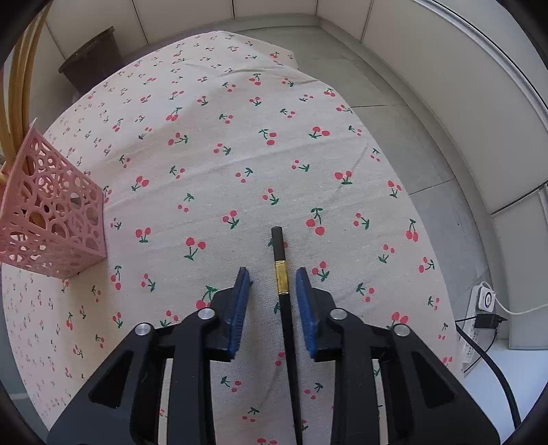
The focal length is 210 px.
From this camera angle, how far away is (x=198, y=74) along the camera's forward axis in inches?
6.83

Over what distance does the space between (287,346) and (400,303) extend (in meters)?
0.081

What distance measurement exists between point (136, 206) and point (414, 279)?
8.37 inches

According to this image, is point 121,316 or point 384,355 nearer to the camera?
point 384,355

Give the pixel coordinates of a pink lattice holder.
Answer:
[51, 219]

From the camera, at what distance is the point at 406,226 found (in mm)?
133

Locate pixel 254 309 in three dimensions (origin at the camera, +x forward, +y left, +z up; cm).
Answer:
(11.8, 1.2, -5.1)

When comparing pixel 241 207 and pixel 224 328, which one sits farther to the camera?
pixel 241 207

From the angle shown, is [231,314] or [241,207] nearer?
[231,314]

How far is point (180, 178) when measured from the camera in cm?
14.4

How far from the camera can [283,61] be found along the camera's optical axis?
0.802 ft

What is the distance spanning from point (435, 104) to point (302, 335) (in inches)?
25.87

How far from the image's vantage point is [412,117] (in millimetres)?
517

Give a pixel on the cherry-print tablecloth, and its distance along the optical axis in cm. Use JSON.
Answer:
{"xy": [212, 144], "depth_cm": 15.2}

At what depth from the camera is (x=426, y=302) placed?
0.379ft

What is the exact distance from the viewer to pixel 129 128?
6.03 inches

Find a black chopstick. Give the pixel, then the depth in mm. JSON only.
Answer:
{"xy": [282, 274], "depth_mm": 120}

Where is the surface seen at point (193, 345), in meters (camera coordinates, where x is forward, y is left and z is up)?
(0.061, 0.028, -0.042)

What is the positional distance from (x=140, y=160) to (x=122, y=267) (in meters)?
0.089

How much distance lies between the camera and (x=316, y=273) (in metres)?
0.125
